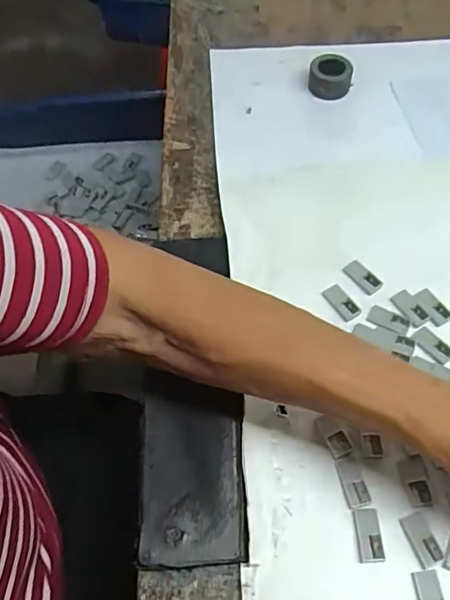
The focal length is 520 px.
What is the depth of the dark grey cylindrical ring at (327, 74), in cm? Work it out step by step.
Edges: (329, 53), (329, 101)
Actual size ~ 4.2 cm
Size in pixels = 101 - 53 = 48 px
Depth = focal length * actual size / size in pixels = 520 * 4.2 / 48 = 45.5 cm
